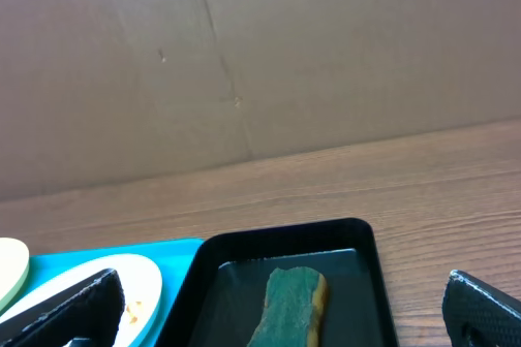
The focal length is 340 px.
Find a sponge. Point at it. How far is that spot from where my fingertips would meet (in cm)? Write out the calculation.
Where the fingertips would meet: pixel (280, 287), depth ≈ 9.5 cm
Sponge: pixel (297, 288), depth ≈ 29.8 cm
Ahead = object depth - fingertip depth = 29.8 - 9.5 = 20.3 cm
Right of the fingertips ≈ 1.4 cm
Down from the fingertips ≈ 7.5 cm
Total distance = sqrt(ahead^2 + right^2 + down^2) = sqrt(20.3^2 + 1.4^2 + 7.5^2) = 21.7 cm
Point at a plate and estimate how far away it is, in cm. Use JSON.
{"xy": [138, 271], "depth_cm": 38.9}
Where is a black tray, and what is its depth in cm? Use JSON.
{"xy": [212, 322], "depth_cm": 31.6}
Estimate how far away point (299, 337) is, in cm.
25.4
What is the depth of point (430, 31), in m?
0.519
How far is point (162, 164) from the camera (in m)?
0.679
